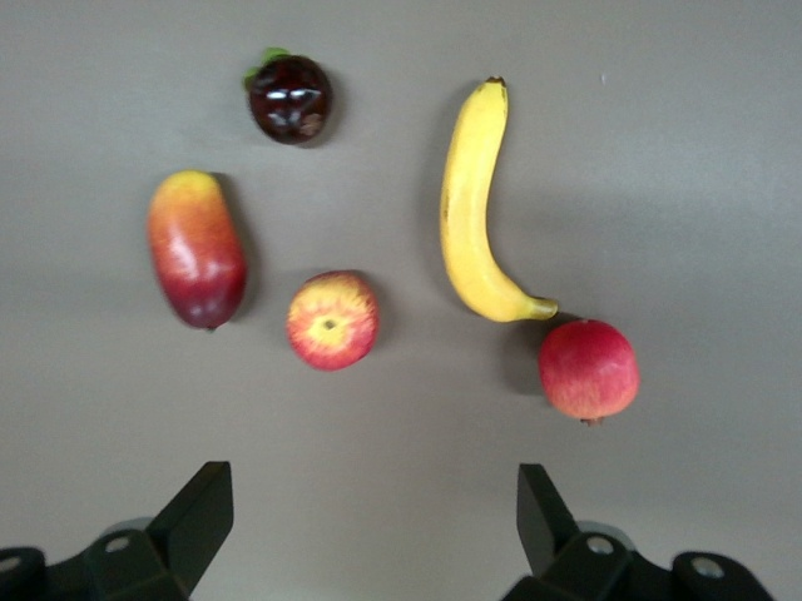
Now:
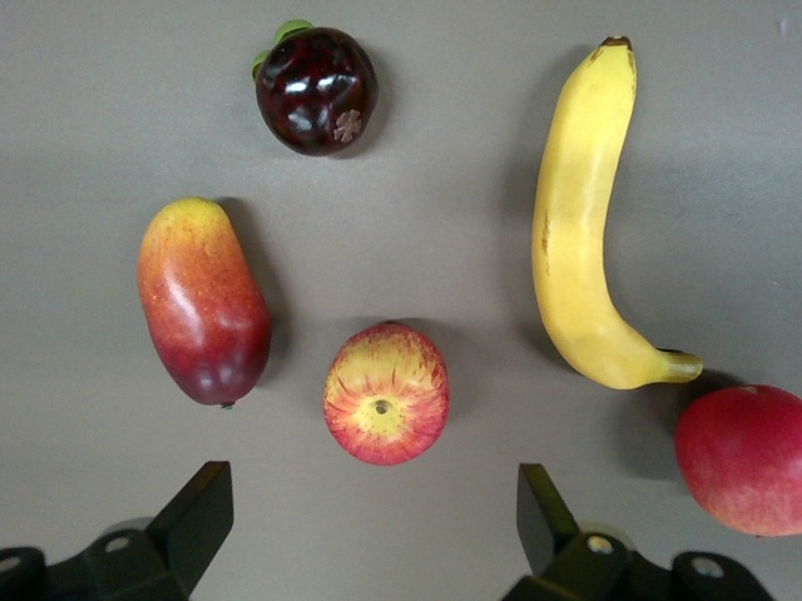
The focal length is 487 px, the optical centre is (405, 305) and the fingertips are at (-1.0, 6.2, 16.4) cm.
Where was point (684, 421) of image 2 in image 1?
[543, 345]
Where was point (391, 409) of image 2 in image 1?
[336, 327]
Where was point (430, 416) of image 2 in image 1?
[363, 332]
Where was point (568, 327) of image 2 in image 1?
[462, 274]
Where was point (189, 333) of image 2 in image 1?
[187, 269]
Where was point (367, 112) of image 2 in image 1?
[326, 115]
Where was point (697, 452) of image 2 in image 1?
[547, 362]
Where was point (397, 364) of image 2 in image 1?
[341, 294]
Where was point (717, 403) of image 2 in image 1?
[562, 331]
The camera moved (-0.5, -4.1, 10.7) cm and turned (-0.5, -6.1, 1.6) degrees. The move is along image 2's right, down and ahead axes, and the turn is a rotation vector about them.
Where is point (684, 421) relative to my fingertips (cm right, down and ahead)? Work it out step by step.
In image 1: (543, 345)
Lens distortion: small
With the camera's turn undone = (543, 345) rotated by (0.5, 6.1, -1.6) degrees = (602, 337)
Parallax in y = 337 - 421 = -84 px
Pixels from centre = 337 - 305 = 32 px
Depth = (focal length * move down - pixels from centre * move ahead) / parallax = (487 * (-4.1) - 32 * 10.7) / (-84) = (-1996.7 - 342.4) / (-84) = -2339.1 / (-84) = 27.8 cm
Right of the camera ≈ 16.1 cm
Down from the camera ≈ 6.7 cm
Offset = (right, down, depth) - fingertips = (16.1, 6.7, 27.8) - (-1.0, 6.2, 16.4) = (17.1, 0.5, 11.4) cm
If I closed now, would that point be between the fingertips? no
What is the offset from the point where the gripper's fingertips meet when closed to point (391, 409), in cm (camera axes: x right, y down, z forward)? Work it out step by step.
In image 1: (336, 327)
Lens distortion: small
With the camera's turn undone = (336, 327) rotated by (0.5, 6.1, -1.6) degrees = (389, 324)
Parallax in y = 324 - 409 = -85 px
Pixels from centre = 324 - 305 = 19 px
Depth = (focal length * move down - pixels from centre * move ahead) / parallax = (487 * (-4.1) - 19 * 10.7) / (-85) = (-1996.7 - 203.3) / (-85) = -2200 / (-85) = 25.9 cm
Right of the camera = (x - centre x) * depth / focal length = (391 - 405) * 25.9 / 487 = -0.7 cm
Down from the camera = (y - centre y) * depth / focal length = (409 - 305) * 25.9 / 487 = 5.5 cm
Offset = (right, down, depth) - fingertips = (-0.7, 5.5, 25.9) - (-1.0, 6.2, 16.4) = (0.3, -0.7, 9.5) cm
If I closed now, would that point be between the fingertips? no
